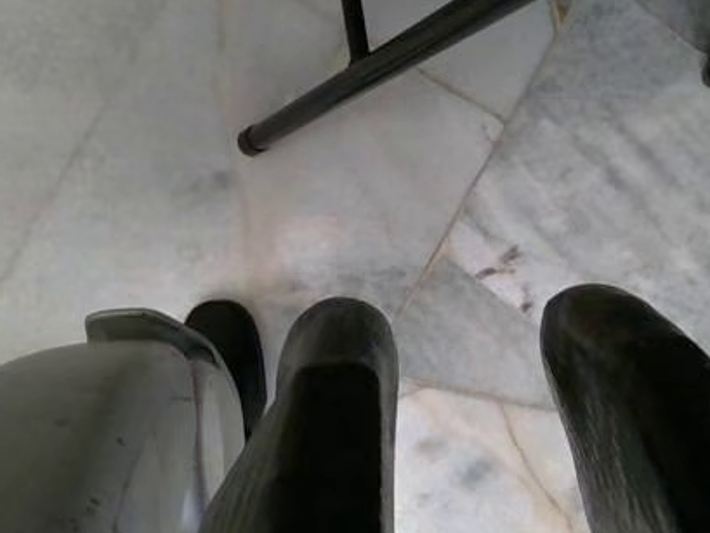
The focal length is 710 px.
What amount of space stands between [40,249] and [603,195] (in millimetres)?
508

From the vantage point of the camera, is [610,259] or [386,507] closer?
[386,507]

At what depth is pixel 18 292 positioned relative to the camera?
62.9 cm

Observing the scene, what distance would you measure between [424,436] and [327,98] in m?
0.322

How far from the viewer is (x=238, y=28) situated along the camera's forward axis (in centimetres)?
62.9

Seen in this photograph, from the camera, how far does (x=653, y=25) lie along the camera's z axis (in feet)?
2.104

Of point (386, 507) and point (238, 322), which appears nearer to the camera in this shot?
point (386, 507)

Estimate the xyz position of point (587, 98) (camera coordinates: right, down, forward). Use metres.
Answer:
(0.215, -0.155, 0.641)

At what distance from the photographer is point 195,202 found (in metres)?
0.631

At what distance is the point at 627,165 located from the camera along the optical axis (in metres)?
0.644

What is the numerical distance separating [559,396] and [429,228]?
549 millimetres

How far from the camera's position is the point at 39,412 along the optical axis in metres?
0.169

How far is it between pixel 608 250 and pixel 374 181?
8.98 inches

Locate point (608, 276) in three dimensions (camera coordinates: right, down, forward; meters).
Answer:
(0.238, 0.010, 0.646)

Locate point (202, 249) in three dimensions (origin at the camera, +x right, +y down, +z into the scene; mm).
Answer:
(-135, -15, 632)

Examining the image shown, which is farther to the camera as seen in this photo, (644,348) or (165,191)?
(165,191)

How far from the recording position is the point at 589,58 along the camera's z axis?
0.641 metres

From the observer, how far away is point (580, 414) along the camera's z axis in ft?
0.278

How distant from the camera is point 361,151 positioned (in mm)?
635

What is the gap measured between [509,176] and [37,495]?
0.555m

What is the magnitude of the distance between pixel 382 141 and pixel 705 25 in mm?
323
